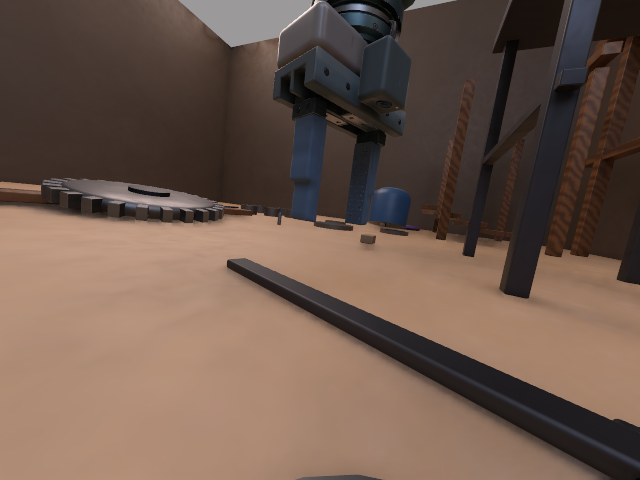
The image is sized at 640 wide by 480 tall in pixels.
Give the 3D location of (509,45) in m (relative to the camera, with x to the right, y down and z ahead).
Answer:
(0.532, -0.546, 0.668)

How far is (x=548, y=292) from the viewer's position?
0.397 m

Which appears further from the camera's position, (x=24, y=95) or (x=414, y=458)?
(x=24, y=95)

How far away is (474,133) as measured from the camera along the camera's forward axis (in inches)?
93.92

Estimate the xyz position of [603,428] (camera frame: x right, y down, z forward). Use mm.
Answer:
(124, 82, 104)

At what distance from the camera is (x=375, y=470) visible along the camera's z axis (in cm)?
8.7

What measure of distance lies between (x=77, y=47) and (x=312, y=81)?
3338 mm

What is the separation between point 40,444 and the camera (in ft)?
0.269

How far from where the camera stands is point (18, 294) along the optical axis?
181 millimetres

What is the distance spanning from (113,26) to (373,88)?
3.565 meters

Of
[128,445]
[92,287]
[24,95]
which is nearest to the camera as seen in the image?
[128,445]

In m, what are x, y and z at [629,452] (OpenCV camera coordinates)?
(0.122, 0.084, 0.094)

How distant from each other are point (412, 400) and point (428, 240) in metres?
1.186

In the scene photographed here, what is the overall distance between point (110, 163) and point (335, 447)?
10.942 feet

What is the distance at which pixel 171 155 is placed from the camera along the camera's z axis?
301.3 cm

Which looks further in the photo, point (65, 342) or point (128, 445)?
point (65, 342)

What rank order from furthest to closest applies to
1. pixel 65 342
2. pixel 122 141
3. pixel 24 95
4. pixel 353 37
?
pixel 122 141 → pixel 24 95 → pixel 353 37 → pixel 65 342

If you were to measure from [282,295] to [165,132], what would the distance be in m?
3.523

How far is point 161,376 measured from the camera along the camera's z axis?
118 mm

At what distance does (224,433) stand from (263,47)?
431.0 cm

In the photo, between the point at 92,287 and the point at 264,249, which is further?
the point at 264,249

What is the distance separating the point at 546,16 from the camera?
0.581 m

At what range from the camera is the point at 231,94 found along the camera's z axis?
3.603 metres
